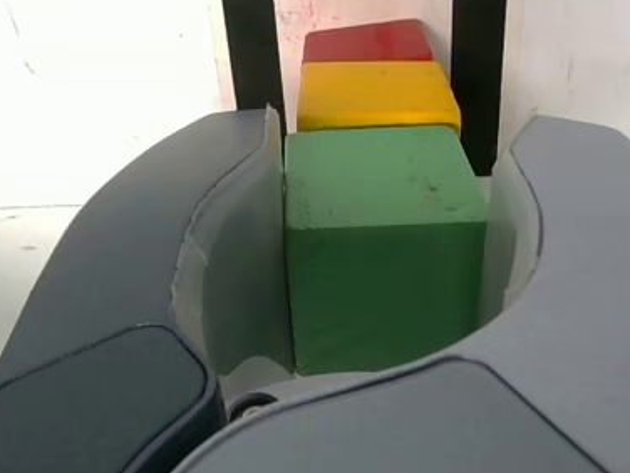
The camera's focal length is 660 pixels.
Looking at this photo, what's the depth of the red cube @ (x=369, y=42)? 21.0 centimeters
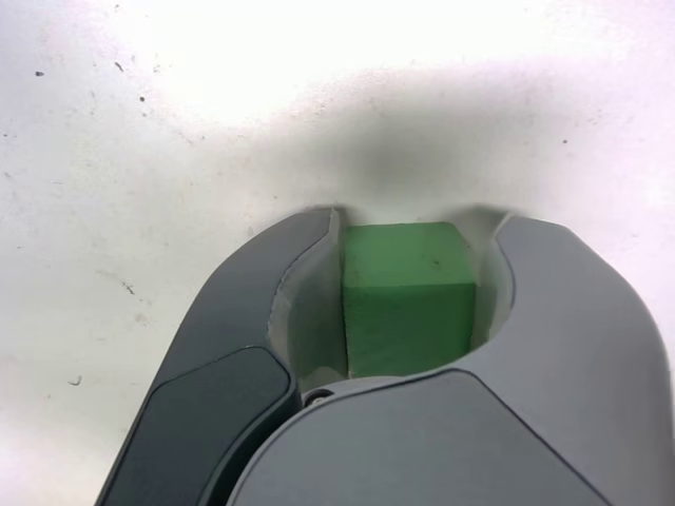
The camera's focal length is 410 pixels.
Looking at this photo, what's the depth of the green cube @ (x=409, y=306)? 11.8 centimeters
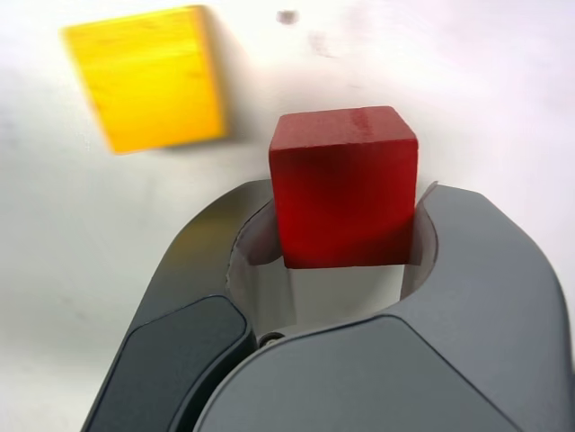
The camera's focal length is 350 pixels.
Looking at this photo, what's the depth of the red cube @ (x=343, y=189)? 9.5 centimeters
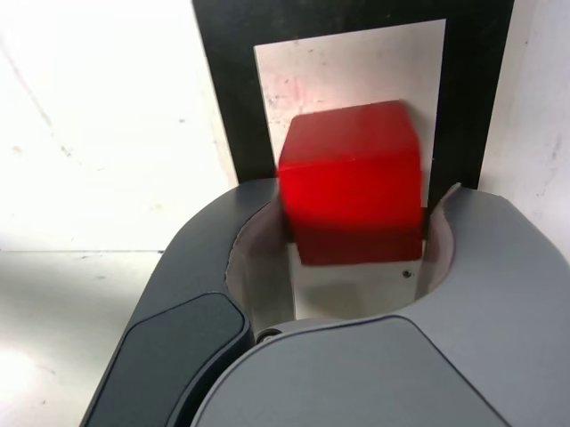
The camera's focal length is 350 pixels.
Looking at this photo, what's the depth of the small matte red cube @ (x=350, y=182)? 9.6 centimeters
